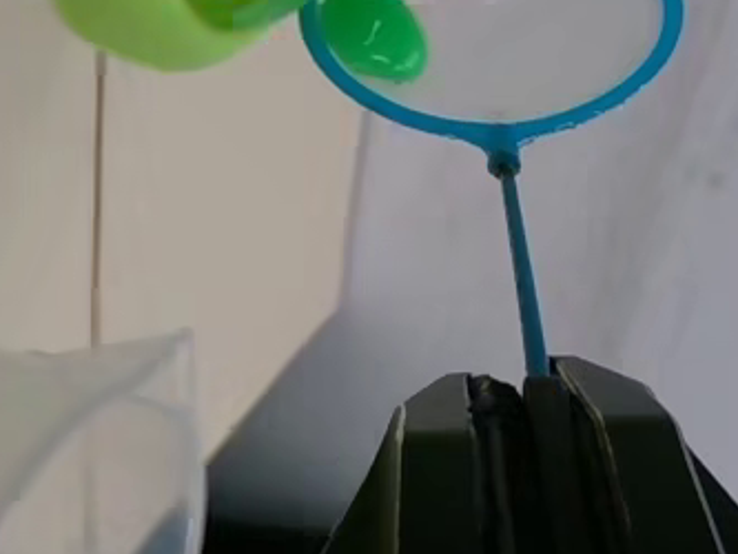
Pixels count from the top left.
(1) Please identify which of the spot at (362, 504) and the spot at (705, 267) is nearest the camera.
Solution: The spot at (362, 504).
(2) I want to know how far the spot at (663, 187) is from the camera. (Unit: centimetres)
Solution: Approx. 68.2 centimetres.
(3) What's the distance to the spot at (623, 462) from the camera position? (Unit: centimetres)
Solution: Approx. 6.7 centimetres.
